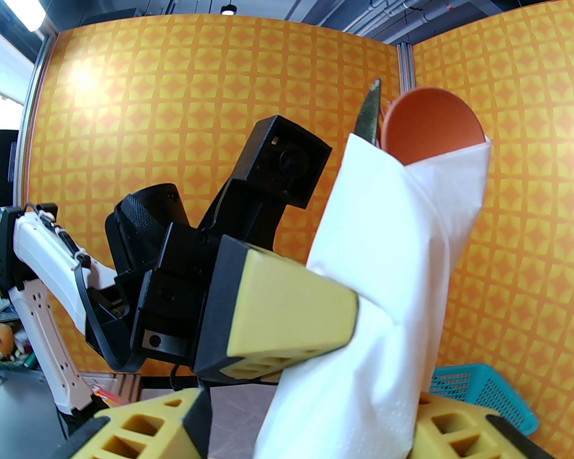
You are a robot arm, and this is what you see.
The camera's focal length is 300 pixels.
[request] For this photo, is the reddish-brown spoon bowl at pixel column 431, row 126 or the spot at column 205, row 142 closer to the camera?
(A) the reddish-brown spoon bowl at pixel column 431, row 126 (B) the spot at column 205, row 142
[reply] (A)
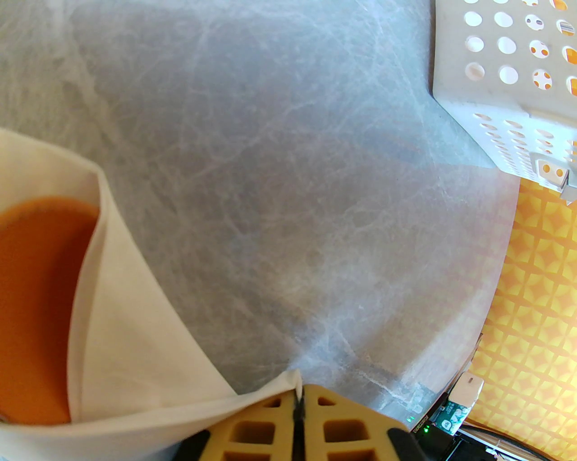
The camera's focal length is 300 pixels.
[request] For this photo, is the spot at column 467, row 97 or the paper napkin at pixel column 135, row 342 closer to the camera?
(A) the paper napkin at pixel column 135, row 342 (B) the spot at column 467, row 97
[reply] (A)
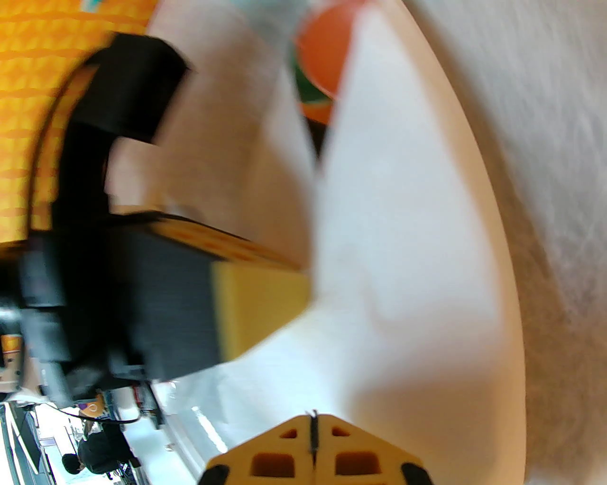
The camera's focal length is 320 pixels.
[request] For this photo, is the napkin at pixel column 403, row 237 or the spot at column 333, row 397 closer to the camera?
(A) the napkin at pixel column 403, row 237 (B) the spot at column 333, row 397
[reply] (A)
